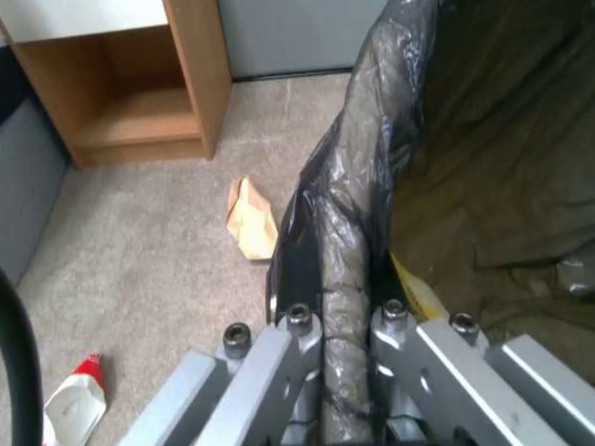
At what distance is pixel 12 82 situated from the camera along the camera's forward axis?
2.420 ft

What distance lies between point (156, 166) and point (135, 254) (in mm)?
247

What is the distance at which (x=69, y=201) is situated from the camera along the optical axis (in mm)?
842

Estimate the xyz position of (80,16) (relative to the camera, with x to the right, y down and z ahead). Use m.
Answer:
(-0.462, -0.331, 0.691)

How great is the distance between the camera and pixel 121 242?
75.5 centimetres

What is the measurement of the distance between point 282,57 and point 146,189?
1.729 feet

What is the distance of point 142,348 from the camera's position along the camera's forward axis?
1.997 feet

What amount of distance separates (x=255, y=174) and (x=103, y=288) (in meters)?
0.39

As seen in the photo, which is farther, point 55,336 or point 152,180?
point 152,180

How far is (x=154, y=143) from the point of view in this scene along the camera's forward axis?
2.953 ft

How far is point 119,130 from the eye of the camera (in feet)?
2.98

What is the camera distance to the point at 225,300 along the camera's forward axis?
2.128 ft

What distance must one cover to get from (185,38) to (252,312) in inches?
19.53

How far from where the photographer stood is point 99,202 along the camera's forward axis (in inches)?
32.99

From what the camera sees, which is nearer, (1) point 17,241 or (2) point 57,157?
(1) point 17,241

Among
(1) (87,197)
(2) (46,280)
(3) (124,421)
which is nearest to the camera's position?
(3) (124,421)

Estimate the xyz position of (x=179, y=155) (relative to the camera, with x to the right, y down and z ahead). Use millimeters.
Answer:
(-333, -141, 918)

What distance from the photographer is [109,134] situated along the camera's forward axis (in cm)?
90.0

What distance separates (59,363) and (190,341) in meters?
0.24

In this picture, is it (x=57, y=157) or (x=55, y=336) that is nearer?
(x=55, y=336)

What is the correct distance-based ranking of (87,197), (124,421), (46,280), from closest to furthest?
(124,421)
(46,280)
(87,197)

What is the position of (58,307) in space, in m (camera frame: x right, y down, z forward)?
(-0.492, 0.131, 0.665)

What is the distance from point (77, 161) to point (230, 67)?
19.62 inches
